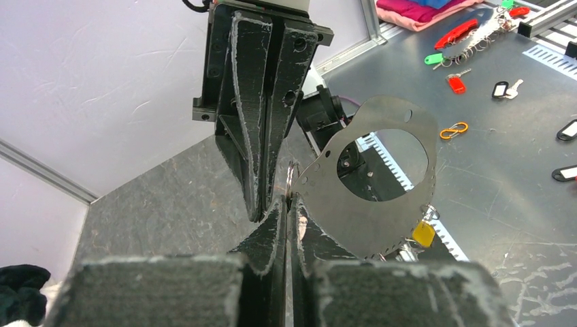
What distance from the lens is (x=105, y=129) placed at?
820mm

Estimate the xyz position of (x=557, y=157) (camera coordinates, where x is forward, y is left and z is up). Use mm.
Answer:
(446, -405, 11)

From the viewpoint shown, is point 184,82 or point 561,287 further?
point 184,82

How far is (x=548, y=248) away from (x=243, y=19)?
0.47m

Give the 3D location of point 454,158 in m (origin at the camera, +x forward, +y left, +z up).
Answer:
(0.514, -0.284, 0.011)

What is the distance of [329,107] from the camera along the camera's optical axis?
1.773ft

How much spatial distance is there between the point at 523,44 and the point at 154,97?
88.1cm

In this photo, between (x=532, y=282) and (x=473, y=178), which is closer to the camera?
(x=532, y=282)

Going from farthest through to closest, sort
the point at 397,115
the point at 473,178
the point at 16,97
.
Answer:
the point at 16,97 > the point at 473,178 > the point at 397,115

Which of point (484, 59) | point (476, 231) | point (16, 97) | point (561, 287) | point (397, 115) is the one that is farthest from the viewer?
point (16, 97)

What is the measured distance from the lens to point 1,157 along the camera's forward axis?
765mm

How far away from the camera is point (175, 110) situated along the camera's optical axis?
83.6 cm

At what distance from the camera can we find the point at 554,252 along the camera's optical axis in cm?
37.9

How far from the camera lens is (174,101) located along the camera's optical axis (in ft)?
2.69

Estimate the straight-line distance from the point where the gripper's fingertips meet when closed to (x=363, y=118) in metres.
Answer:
0.06

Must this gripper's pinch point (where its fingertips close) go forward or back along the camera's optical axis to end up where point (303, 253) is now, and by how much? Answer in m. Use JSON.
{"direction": "back", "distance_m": 0.070}

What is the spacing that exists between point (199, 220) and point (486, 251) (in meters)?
0.56

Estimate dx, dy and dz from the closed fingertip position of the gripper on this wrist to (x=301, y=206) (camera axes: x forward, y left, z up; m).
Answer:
(-0.020, -0.006, 0.000)

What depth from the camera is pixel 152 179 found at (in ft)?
2.82

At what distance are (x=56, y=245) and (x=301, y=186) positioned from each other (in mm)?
936

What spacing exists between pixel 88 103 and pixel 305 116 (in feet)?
1.97

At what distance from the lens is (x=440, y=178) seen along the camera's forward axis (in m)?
0.50

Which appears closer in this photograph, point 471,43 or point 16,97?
point 471,43

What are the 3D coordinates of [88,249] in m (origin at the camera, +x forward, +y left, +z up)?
(0.782, 0.551, -0.228)

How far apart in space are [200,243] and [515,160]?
0.61m

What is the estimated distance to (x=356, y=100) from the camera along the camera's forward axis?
0.71 meters

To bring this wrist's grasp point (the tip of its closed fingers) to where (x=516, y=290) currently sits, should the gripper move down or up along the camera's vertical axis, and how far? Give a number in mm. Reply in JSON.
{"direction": "down", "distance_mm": 142}
